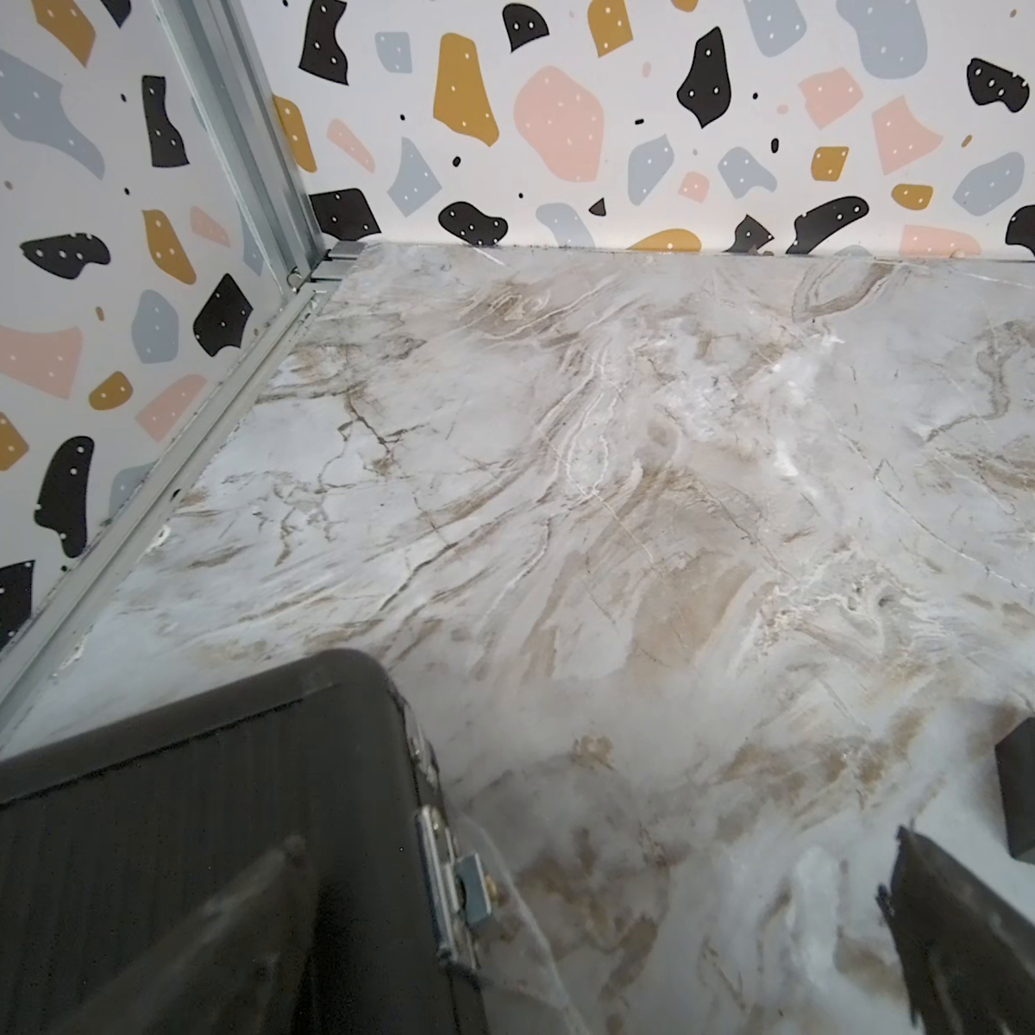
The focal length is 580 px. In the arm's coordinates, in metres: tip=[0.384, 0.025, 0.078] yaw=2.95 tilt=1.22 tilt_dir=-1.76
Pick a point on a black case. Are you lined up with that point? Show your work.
Black case: pixel (51, 833)
Where the gripper would land if lowered straight down: (602, 957)
Error right in the image ≈ -0.106 m
Error up in the image ≈ 0.009 m
Image right, in the arm's axes = (cos(yaw), sin(yaw)) = (cos(2.95), sin(2.95)) = (-0.982, 0.190)
Image up, in the arm's axes = (-sin(yaw), cos(yaw)) = (-0.190, -0.982)
Move = error right × image right + error up × image up = -0.106 × (-0.982, 0.190) + 0.009 × (-0.190, -0.982) = (0.102, -0.029) m
Target = tip + move = (0.384, 0.025) + (0.102, -0.029) = (0.486, -0.004) m
Length of the move = √(0.102² + (-0.029)²) = 0.106 m
Lined up (within 0.02 m)? 0.106 ≥ 0.02, so no
